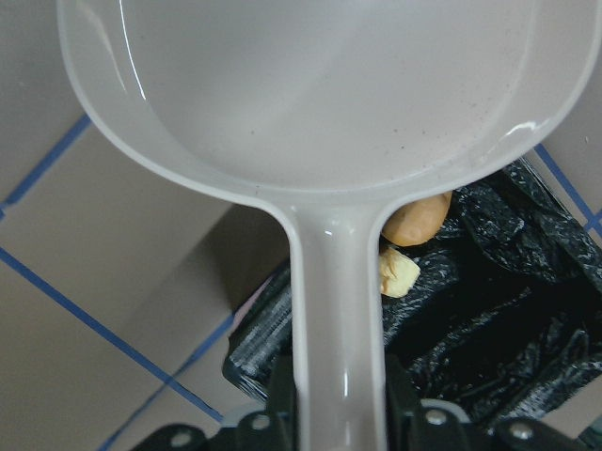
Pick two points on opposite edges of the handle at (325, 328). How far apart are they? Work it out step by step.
Physical size: about 2.8 cm
Edge pixels: (294, 330), (381, 327)
Apparent size = sqrt((381 - 294)^2 + (330 - 327)^2) = 87 px
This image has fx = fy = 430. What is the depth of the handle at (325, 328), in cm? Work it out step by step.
Depth = focal length * physical size / apparent size = 430 * 2.8 / 87 = 13.8 cm
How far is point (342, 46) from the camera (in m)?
0.205
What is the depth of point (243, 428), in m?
0.110
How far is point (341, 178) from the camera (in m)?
0.197
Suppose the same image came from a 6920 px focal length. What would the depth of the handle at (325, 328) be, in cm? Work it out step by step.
Depth = focal length * physical size / apparent size = 6920 * 2.8 / 87 = 222.7 cm
